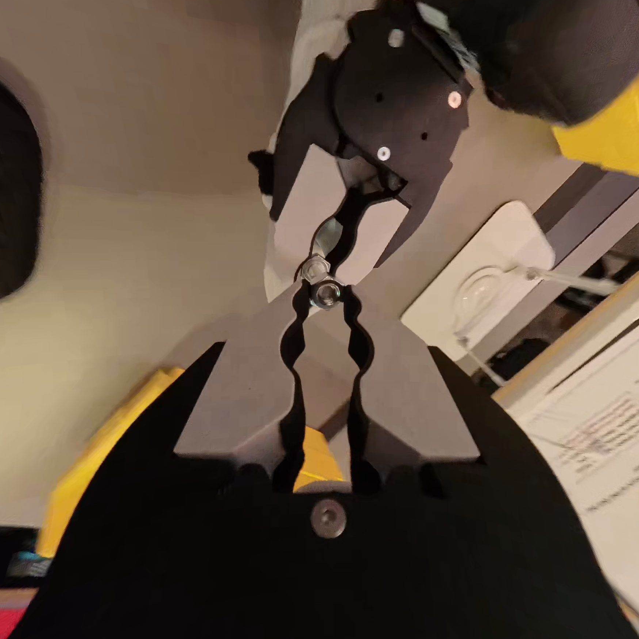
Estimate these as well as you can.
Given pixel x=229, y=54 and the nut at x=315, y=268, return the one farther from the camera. pixel x=229, y=54
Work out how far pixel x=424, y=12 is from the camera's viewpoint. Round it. about 11 cm
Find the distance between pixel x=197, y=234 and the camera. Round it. about 29 cm
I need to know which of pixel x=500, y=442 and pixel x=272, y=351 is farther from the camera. pixel x=272, y=351
